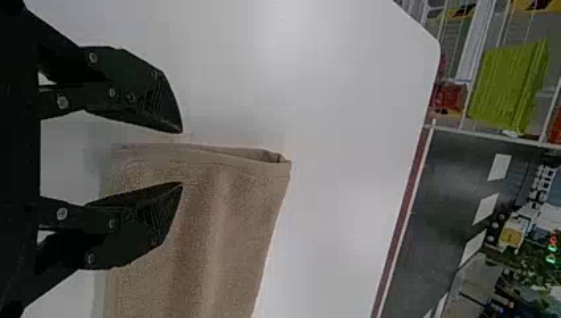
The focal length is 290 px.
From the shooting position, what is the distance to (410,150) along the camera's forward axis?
0.56 m

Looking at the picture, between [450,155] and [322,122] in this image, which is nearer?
[322,122]

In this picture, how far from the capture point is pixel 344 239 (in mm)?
476

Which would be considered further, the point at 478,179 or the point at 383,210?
the point at 478,179

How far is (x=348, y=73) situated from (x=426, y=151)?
2.89m

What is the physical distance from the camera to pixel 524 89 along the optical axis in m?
1.11

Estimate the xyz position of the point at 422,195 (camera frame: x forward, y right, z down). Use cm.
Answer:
(315.6, 157.1, 41.7)

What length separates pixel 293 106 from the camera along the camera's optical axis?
1.074 ft

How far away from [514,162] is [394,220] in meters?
8.21

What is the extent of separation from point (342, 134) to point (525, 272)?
9206mm

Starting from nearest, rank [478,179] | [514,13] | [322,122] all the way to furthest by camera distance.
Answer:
[322,122] → [514,13] → [478,179]

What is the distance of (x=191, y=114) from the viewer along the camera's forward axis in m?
0.26

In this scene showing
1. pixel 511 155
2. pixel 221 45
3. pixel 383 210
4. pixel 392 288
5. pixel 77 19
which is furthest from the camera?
pixel 511 155

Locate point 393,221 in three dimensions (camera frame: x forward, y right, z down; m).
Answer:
(0.592, 0.234, 0.133)

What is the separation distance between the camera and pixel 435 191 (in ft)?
11.23

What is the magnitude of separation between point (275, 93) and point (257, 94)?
24 mm

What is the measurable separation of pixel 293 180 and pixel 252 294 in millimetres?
139

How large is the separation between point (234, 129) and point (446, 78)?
145.3 cm

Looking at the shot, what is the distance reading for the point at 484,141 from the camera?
4.44m

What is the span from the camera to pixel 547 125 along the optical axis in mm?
1056

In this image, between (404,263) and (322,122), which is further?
(404,263)

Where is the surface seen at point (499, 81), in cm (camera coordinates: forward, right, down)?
(117.4, 90.6, -31.6)

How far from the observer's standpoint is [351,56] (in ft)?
1.19
